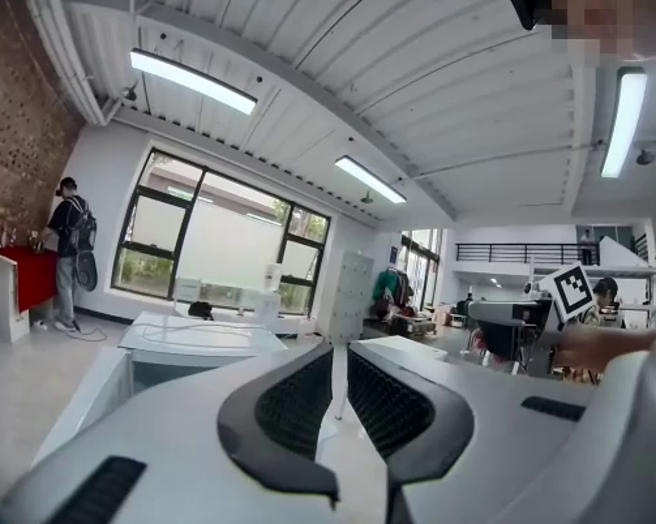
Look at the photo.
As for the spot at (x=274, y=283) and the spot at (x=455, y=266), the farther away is the spot at (x=455, y=266).
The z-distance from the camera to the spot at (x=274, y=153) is 2.68 m.
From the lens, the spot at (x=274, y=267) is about 3.00 m away.
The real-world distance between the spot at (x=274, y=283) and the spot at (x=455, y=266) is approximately 4.91 m.
